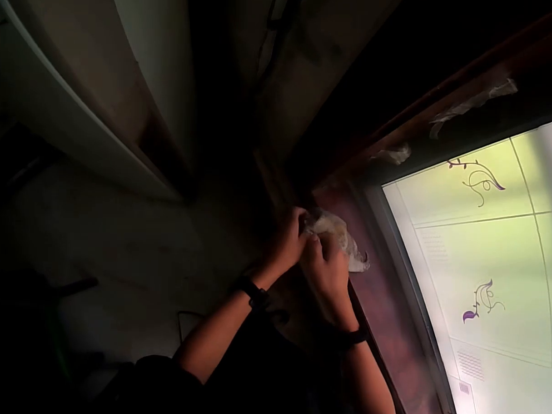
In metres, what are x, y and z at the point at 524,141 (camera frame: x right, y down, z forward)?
(0.264, -0.080, 0.207)

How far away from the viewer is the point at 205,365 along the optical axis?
14.03 inches

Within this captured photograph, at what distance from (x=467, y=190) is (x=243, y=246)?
120.5 centimetres

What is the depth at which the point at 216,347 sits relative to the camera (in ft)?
1.242

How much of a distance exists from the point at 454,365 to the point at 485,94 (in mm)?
529

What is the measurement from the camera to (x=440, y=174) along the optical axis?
35.0 cm

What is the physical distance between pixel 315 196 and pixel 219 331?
0.318m

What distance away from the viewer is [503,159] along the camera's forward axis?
23.6 centimetres

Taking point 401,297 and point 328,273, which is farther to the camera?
point 401,297

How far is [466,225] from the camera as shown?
0.322 metres

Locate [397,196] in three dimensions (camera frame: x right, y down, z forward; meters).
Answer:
(0.219, -0.021, 0.471)

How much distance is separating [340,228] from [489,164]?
30.1cm

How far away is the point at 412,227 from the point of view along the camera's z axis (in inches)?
17.93

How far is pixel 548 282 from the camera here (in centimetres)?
20.0

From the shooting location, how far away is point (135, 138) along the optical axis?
0.552 metres

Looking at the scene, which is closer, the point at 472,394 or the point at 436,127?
the point at 436,127

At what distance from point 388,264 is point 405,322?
137 mm

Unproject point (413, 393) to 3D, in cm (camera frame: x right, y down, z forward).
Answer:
(31.3, 45.0, 49.7)

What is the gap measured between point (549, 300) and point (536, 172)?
0.162 m

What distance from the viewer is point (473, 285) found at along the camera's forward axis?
336mm
